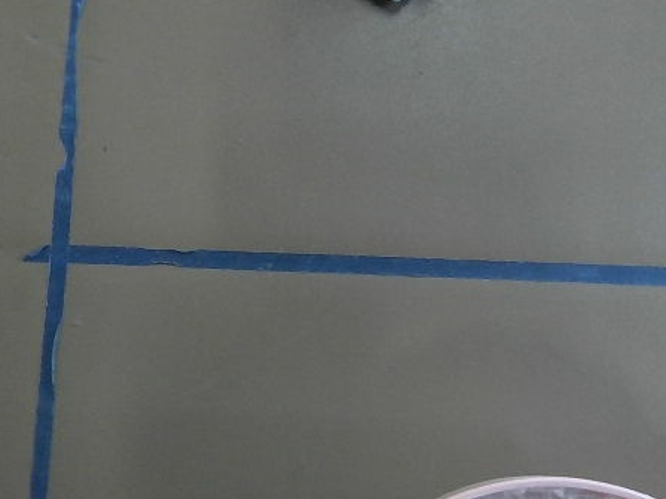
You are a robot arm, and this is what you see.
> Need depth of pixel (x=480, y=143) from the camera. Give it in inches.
Approximately 14.3 in.
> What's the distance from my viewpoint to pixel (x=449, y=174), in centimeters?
Estimated at 36.4 cm.
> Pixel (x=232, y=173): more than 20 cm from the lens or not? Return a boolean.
True
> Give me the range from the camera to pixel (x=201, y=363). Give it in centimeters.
That's 36.8 cm.
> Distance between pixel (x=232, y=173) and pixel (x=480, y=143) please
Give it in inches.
Looks like 5.3 in.
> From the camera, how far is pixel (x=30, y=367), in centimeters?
Looks like 37.8 cm.
